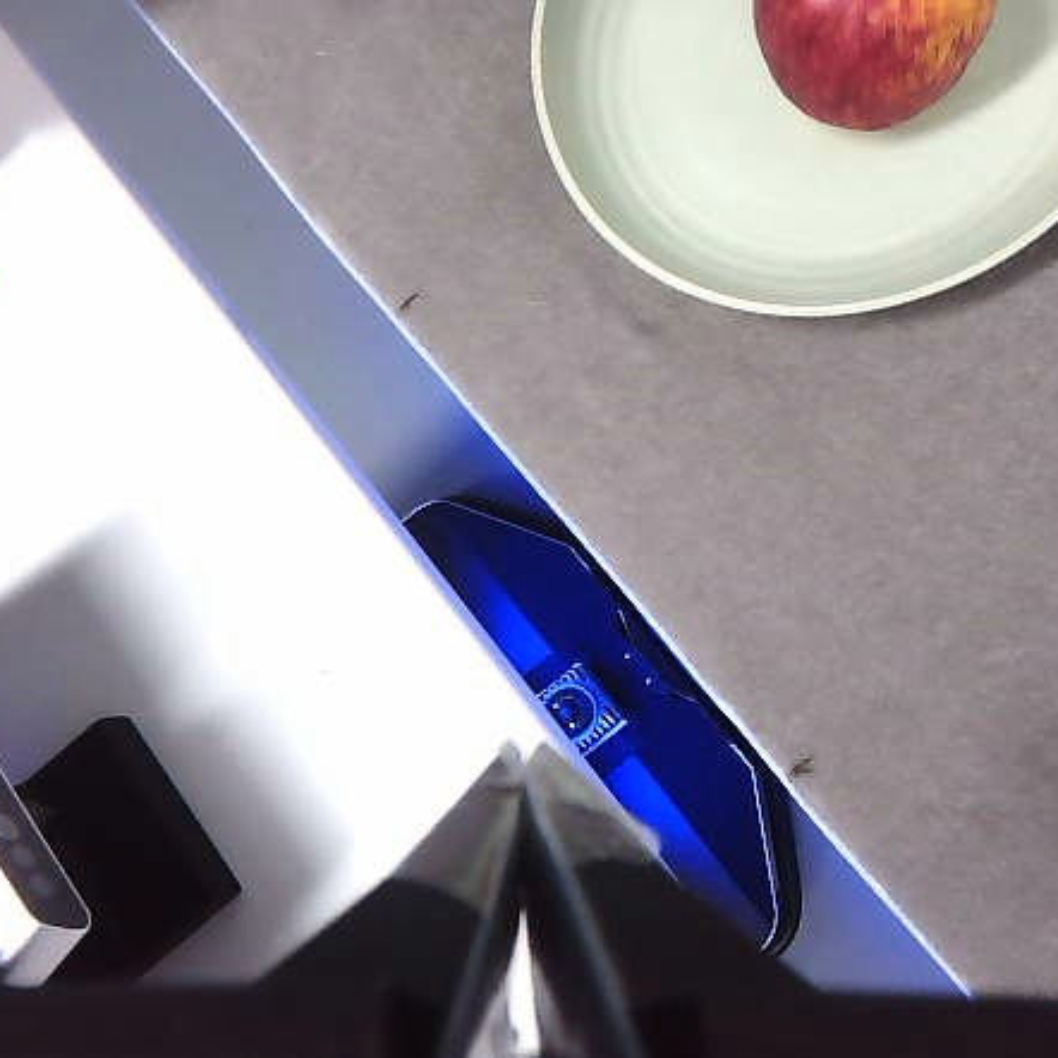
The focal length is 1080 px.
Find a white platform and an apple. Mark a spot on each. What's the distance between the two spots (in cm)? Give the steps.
White platform: at (101, 527), depth ≈ 41.9 cm
Apple: at (872, 53), depth ≈ 31.5 cm
Difference in the image plane ≈ 29.6 cm
Depth difference = 41.9 - 31.5 = 10.4 cm
Straight-line distance = √(difference in the image plane² + depth difference²) = √(29.6² + 10.4²) = 31.4 cm
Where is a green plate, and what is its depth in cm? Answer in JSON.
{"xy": [748, 204], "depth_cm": 37.7}
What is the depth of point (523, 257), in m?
0.396
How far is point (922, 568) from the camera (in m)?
0.351
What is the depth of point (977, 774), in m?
0.341
